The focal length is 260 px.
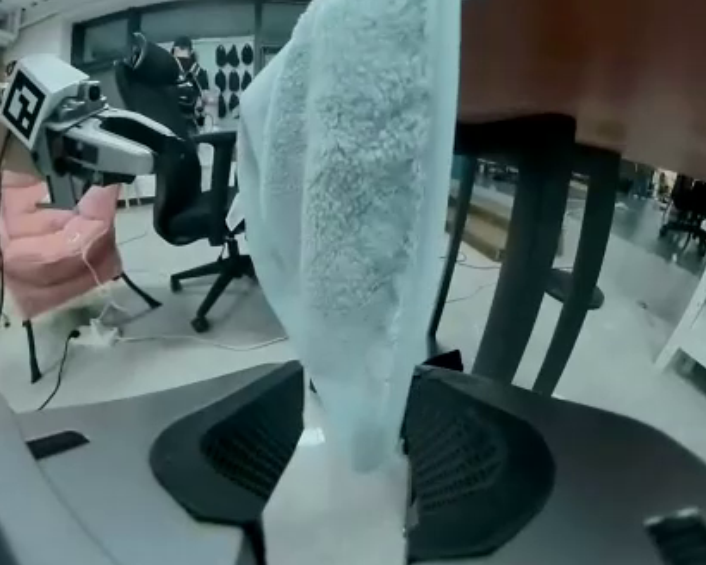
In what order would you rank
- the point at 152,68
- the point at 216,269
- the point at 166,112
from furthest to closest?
the point at 216,269, the point at 166,112, the point at 152,68

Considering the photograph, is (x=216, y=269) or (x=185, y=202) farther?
(x=216, y=269)

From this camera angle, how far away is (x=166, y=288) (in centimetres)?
118.5

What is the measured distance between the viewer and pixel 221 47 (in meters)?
2.200

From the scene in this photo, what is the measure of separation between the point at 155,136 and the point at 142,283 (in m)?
1.341

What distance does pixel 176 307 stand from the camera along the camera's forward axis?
1.068 metres

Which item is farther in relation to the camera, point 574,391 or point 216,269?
point 216,269

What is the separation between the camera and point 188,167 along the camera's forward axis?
2.947ft

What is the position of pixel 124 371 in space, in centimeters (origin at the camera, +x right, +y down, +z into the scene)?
(-80.2, 34.6, 74.8)

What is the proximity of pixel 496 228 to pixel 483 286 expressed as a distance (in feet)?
2.793

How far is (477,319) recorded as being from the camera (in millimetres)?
1109

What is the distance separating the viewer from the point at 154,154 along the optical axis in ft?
0.657

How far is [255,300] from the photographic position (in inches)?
45.74

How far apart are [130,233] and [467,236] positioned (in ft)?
8.951

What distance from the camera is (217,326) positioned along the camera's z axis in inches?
39.37

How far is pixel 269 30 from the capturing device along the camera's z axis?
223.6 centimetres

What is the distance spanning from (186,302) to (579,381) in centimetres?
166.9

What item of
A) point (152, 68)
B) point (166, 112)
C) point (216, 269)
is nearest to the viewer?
point (152, 68)

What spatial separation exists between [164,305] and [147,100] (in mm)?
876

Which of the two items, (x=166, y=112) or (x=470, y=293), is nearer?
(x=166, y=112)

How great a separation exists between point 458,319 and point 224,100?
11.426 ft

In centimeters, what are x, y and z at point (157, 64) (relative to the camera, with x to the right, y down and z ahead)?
(-75.0, -78.5, 62.6)

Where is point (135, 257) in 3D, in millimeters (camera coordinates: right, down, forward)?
(-1439, -115, 1426)
